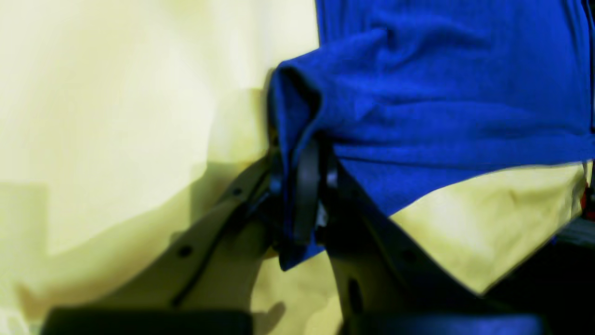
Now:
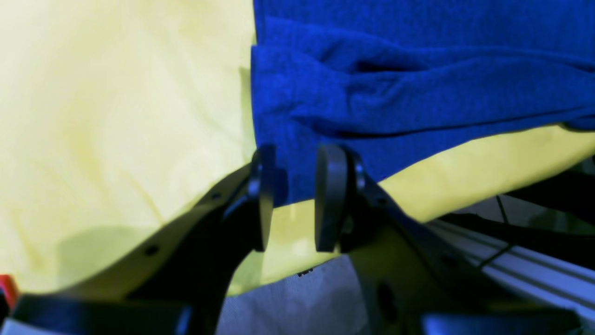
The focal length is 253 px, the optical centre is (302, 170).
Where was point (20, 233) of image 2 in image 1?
out of view
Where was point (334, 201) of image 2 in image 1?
on the gripper
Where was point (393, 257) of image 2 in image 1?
on the gripper
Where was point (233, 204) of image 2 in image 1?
on the gripper
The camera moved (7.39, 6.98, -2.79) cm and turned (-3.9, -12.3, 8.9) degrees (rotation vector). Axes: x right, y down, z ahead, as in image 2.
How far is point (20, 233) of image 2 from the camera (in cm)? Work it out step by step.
Same point in image 1: out of view, so can't triangulate
Estimated depth: about 13.0 cm
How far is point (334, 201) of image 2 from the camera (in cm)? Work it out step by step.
Same point in image 1: it moves with the camera, so can't triangulate
Estimated depth: about 9.1 cm
